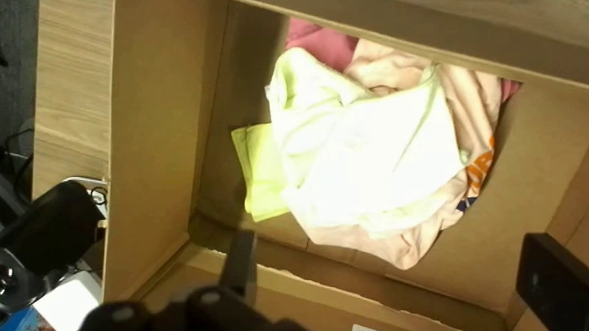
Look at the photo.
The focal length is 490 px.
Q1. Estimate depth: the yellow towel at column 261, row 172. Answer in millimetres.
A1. approximately 655 mm

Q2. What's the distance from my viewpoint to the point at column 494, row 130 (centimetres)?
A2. approximately 55.4 cm

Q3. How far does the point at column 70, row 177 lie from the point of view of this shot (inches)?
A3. approximately 29.7 in

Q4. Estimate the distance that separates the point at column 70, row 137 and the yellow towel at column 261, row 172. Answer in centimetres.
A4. approximately 30.0 cm

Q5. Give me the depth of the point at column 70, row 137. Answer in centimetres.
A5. approximately 72.7 cm

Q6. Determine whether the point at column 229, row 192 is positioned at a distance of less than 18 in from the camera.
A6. no

